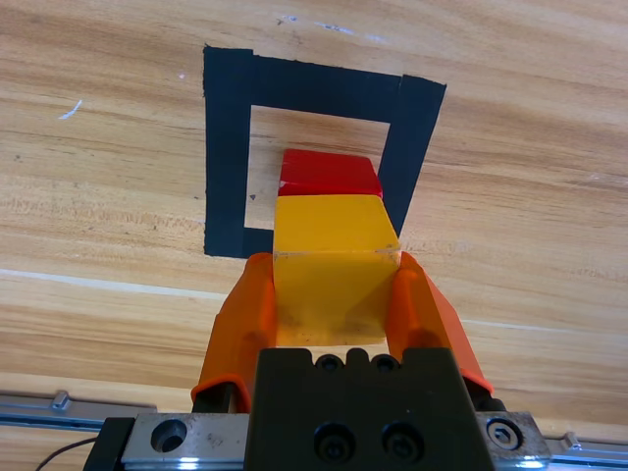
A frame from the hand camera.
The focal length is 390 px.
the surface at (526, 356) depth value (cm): 25.6
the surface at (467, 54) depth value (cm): 15.7
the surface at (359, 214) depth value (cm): 13.6
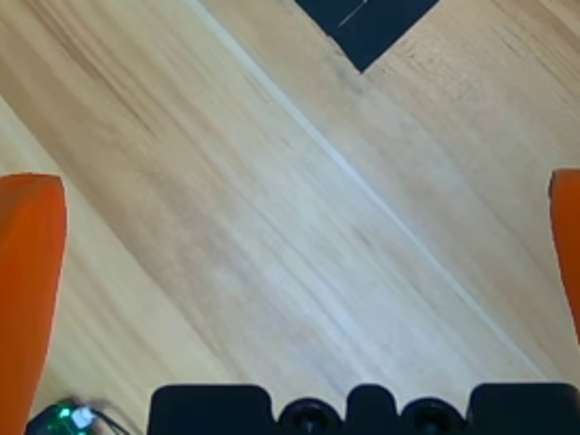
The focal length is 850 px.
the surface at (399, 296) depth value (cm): 32.5
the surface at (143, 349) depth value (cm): 35.1
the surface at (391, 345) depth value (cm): 32.6
